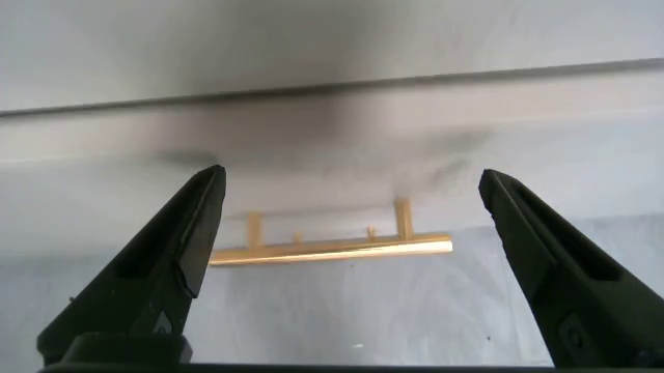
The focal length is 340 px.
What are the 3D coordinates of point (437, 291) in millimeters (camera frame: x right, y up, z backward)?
(191, -187, -606)

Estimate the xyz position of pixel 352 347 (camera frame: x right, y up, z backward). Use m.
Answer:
(0.039, -0.289, -0.609)

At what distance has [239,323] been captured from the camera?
647 mm

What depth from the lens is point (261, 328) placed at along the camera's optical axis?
638 mm

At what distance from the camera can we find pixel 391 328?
60.4cm

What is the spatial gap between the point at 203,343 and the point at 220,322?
4.8 centimetres

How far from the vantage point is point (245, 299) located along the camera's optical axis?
25.73 inches

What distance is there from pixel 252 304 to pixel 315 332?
0.13m

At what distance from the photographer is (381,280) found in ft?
2.04

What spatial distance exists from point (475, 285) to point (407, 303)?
126 millimetres

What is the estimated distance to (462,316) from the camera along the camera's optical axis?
59.7cm

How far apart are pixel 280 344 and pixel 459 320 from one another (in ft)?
1.07

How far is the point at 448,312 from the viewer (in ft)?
1.96

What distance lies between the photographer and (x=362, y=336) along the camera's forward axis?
0.61 m

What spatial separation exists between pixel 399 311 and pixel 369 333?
67 millimetres

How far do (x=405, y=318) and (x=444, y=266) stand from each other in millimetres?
117

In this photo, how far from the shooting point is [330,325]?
2.027ft

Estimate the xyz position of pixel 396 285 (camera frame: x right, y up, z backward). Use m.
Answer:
(0.120, -0.179, -0.615)
